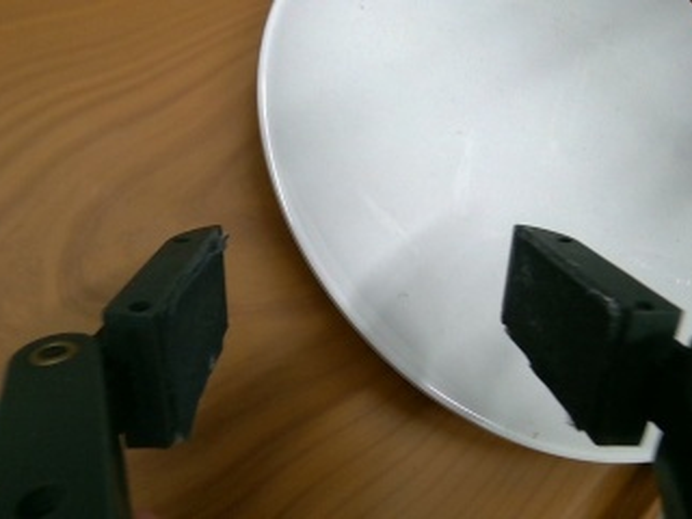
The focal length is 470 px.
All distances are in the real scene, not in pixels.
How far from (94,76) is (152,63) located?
1.7 cm

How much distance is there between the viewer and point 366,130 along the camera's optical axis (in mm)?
149

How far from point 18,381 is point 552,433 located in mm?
126

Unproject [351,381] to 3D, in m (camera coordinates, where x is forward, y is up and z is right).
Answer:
(0.131, -0.034, 0.001)

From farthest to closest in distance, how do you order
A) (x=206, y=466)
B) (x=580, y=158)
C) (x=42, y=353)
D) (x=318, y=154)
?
1. (x=580, y=158)
2. (x=318, y=154)
3. (x=206, y=466)
4. (x=42, y=353)

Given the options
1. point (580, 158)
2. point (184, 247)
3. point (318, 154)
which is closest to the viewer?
point (184, 247)

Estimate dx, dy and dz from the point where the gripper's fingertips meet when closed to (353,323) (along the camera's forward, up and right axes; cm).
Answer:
(1.5, -1.5, -0.5)

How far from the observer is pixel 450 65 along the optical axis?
166 millimetres

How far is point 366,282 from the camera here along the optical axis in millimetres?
135

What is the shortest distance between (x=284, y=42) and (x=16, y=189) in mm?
85

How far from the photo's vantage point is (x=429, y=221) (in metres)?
0.149

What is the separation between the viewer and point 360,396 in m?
0.130

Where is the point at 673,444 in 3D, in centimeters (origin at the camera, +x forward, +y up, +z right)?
(6.8, -2.7, 4.7)

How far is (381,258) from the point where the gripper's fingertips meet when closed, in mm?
28

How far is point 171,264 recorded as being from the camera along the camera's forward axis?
8.3 cm

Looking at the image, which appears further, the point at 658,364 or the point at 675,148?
the point at 675,148

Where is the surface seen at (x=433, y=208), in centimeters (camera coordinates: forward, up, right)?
(15.1, 1.6, 2.8)

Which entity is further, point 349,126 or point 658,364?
point 349,126

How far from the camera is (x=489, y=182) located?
0.527ft

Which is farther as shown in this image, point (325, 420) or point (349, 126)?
point (349, 126)

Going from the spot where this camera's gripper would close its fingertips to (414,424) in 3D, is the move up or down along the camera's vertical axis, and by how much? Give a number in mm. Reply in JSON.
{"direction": "down", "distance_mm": 44}

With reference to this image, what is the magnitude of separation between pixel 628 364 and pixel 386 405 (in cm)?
7.1

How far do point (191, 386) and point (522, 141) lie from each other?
0.142 meters

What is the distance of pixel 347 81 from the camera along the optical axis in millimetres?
149

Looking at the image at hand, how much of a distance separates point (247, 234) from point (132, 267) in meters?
0.032

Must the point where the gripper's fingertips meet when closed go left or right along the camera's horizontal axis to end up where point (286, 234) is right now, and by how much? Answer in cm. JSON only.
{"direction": "left", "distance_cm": 2.5}

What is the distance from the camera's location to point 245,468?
0.383 feet
